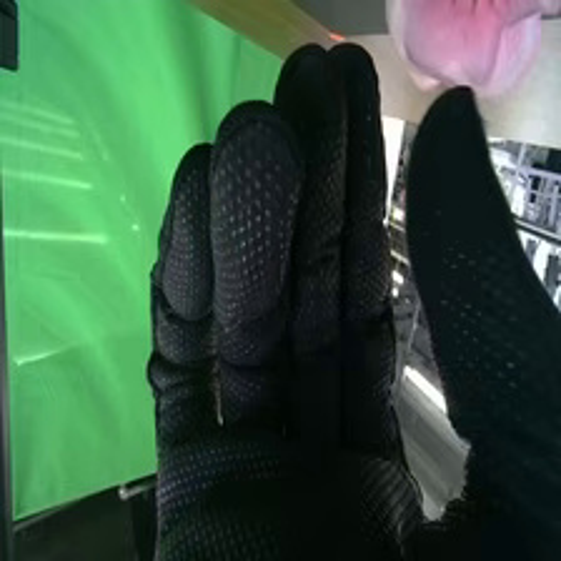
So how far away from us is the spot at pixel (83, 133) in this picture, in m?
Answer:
0.893
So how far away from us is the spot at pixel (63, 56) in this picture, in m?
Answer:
0.827
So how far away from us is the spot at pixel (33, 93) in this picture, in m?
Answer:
0.814
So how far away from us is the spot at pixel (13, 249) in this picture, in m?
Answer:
0.871
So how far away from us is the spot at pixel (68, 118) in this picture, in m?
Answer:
0.866
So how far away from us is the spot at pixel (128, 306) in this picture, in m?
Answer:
1.091
